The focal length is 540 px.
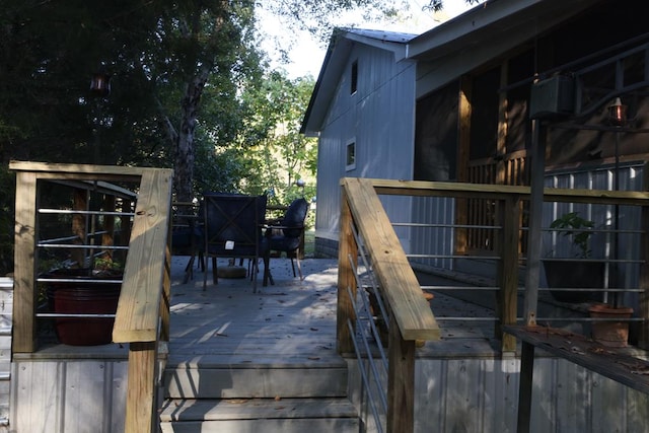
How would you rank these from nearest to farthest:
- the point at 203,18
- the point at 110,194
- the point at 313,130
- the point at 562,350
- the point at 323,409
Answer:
the point at 562,350
the point at 323,409
the point at 110,194
the point at 203,18
the point at 313,130

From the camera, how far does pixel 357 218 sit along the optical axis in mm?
2480

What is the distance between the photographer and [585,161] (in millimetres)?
3996

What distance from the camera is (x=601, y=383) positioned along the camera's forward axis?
3.06 m

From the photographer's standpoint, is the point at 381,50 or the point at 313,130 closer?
the point at 381,50

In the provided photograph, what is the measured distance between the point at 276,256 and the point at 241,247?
476 cm

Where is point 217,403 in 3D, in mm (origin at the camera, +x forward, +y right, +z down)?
(2619, -516, 901)

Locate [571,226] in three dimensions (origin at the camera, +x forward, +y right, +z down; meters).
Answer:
(3.65, 1.66, 0.07)

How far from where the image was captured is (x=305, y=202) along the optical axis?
18.6ft

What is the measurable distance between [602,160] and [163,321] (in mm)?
3121

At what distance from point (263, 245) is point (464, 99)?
261 centimetres

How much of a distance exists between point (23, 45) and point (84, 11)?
880 mm

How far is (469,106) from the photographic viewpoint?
5691mm

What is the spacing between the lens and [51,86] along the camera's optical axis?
454 centimetres

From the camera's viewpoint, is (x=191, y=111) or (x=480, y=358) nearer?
(x=480, y=358)

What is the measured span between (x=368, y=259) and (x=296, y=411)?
2.60 ft

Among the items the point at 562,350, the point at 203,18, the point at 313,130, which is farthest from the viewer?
the point at 313,130

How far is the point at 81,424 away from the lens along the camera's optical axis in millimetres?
2658

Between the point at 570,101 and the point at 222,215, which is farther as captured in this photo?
the point at 222,215

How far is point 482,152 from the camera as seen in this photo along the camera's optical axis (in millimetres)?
5520

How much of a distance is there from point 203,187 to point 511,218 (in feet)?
38.1

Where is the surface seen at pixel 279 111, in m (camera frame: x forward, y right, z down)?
(23.84, -1.98, -4.63)

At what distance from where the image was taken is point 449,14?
312 inches
